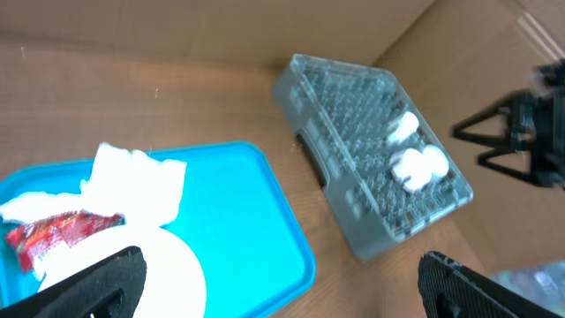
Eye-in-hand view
- Distance, please: fingertips to the red wrapper at (54,233). (in cm)
- I estimate 36.4 cm.
